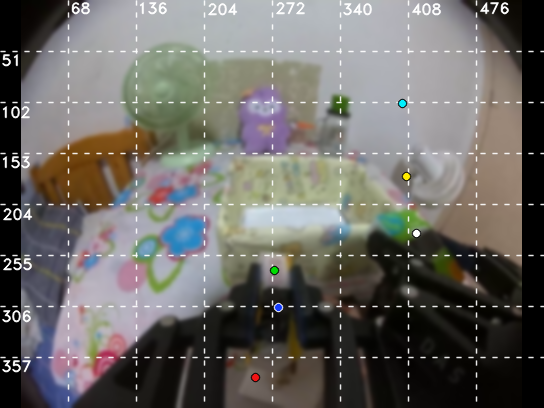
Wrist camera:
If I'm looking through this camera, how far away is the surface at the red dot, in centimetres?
12.5 cm

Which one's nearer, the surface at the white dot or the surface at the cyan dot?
The surface at the white dot

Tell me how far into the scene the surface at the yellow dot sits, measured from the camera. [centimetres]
78.1 cm

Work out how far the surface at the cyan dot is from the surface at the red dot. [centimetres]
91.2 cm

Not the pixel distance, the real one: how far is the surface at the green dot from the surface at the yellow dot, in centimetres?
97.1 cm

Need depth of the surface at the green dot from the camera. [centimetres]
11.8 cm

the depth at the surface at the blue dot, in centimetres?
9.6 cm

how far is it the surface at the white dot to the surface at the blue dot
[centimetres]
9.8 cm

